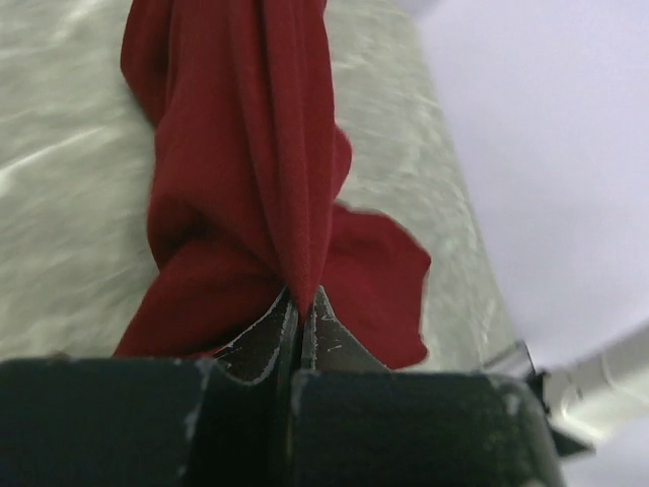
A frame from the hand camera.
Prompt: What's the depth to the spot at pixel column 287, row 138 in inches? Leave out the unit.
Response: 5.4

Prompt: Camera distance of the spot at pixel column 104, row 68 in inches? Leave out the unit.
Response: 12.8

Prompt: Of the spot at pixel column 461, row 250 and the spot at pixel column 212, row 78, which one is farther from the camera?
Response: spot at pixel column 461, row 250

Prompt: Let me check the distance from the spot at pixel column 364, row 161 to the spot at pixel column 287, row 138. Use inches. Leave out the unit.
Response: 16.9

